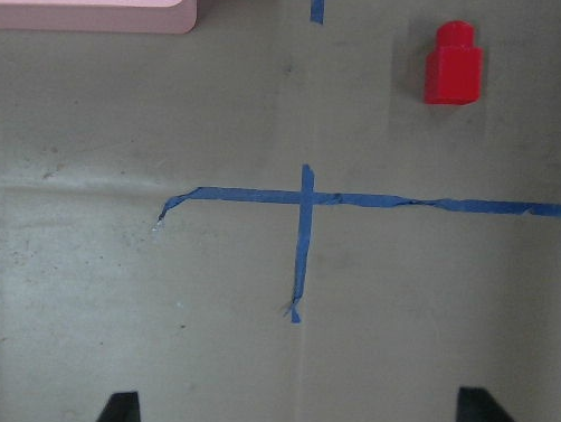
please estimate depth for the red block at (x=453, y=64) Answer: 377 mm
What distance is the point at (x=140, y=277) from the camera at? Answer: 416 mm
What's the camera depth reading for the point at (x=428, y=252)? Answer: 423 mm
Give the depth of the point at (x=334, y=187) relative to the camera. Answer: 415 mm
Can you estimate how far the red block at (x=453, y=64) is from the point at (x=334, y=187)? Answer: 125 mm
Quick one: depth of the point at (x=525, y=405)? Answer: 439 mm
